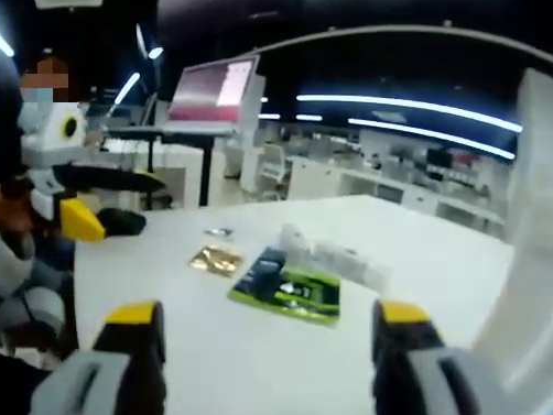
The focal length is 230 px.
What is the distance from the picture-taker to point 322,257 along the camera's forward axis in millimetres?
335

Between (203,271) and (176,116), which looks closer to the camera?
(203,271)

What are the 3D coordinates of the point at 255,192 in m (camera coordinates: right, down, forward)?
(-0.353, -0.254, 3.782)

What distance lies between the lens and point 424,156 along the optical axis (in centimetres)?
426.9

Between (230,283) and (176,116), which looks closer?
(230,283)

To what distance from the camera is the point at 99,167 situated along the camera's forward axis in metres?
0.219

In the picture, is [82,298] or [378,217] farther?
[378,217]

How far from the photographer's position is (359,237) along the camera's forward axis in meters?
0.474

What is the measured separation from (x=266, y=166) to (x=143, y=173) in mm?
3415

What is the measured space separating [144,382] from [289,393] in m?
0.123

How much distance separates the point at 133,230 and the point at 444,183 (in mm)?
5318

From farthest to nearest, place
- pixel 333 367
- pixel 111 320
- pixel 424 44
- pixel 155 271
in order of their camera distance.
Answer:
pixel 424 44 > pixel 155 271 > pixel 333 367 > pixel 111 320

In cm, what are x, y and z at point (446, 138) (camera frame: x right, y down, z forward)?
(372.2, -148.9, 385.7)

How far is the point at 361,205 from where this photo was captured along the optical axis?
0.826 m

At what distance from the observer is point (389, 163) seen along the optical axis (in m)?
4.798

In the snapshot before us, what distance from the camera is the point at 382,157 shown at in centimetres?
485.8

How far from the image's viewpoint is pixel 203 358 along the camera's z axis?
14.4cm

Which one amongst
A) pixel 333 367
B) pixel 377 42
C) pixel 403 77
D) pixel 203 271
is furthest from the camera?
pixel 403 77

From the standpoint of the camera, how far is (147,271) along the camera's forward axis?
238 millimetres

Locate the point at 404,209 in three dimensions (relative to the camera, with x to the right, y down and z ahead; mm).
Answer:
(560, 11, 898)

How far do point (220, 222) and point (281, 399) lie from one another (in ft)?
1.158

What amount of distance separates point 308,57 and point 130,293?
4.549 meters

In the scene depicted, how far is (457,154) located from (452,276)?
5.283m
